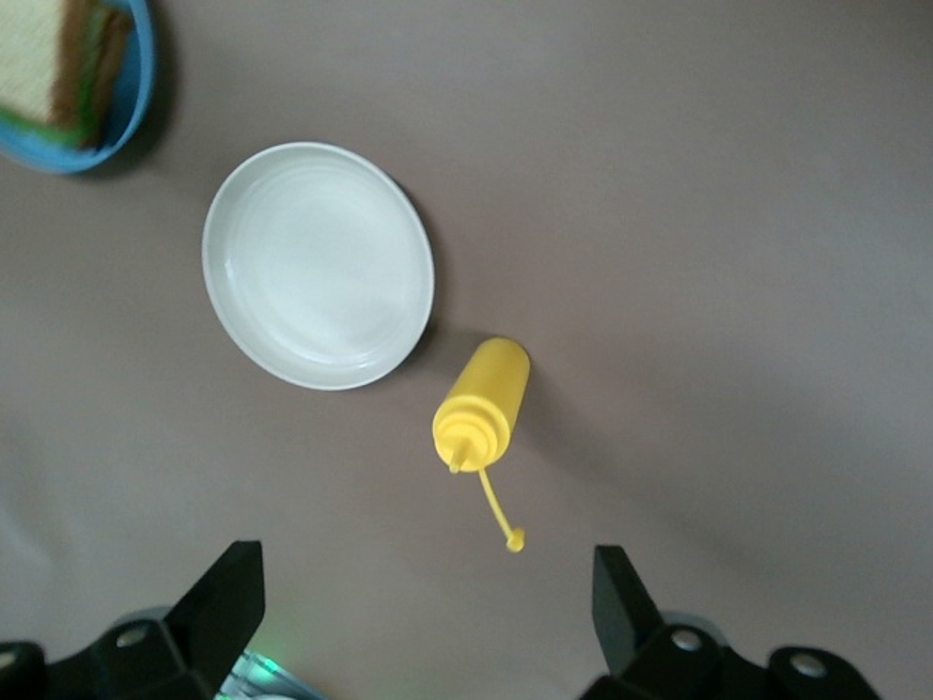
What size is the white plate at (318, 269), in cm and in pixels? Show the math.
Physical span: about 19.9 cm
Edge pixels: (318, 143), (318, 388)
Apparent span = 388 - 143 = 245 px
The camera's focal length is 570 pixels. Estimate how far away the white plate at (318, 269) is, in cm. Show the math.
Depth = focal length * physical span / apparent span = 570 * 19.9 / 245 = 46.3 cm
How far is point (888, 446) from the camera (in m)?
0.427
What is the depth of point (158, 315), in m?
0.529
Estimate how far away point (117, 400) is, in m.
0.570
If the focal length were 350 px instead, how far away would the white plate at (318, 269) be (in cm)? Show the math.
Depth = focal length * physical span / apparent span = 350 * 19.9 / 245 = 28.4 cm
